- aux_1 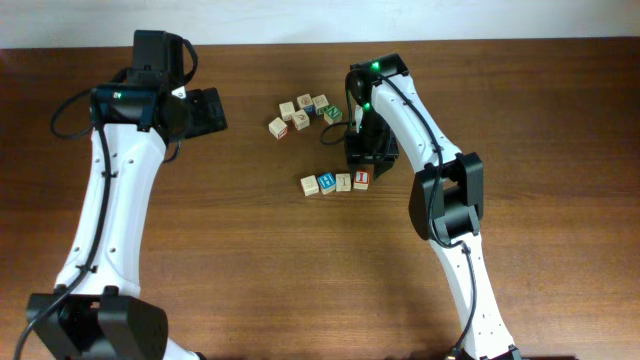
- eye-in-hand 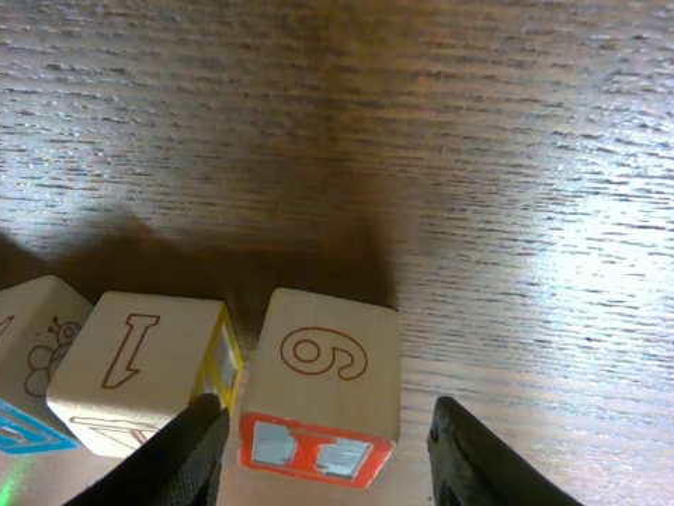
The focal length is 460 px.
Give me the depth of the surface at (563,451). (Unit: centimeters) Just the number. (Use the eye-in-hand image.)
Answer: 14.9
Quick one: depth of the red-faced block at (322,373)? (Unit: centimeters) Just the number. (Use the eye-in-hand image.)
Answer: 9.0
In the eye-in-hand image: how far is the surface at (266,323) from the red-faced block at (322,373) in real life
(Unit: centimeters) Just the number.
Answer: 1.6
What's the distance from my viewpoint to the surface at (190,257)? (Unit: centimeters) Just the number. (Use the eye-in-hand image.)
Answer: 10.2
